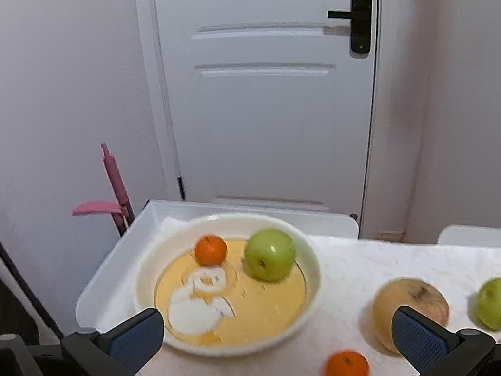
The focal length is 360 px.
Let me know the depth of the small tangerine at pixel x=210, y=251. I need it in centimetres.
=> Depth: 39.7 centimetres.
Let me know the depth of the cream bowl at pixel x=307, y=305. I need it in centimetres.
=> Depth: 34.4 centimetres.
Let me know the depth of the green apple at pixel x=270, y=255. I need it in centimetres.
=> Depth: 36.6 centimetres.
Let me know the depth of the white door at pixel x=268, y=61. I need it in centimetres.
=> Depth: 113.9 centimetres.
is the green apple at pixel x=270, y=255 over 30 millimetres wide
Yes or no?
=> Yes
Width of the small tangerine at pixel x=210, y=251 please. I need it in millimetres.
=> About 37 millimetres.
